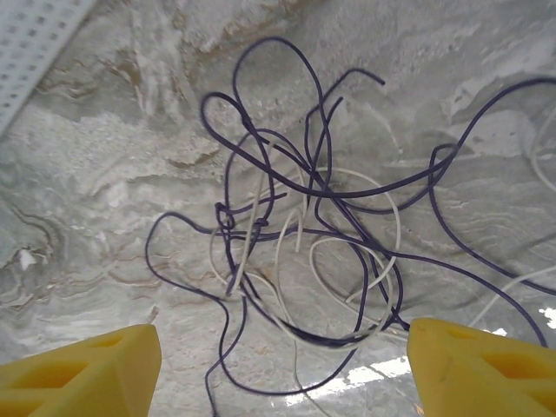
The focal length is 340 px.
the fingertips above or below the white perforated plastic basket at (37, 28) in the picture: below
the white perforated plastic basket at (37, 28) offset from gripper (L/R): left: 15.3 centimeters
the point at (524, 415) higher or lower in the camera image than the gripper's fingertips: lower
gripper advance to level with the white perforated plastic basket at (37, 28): 17.2 centimeters
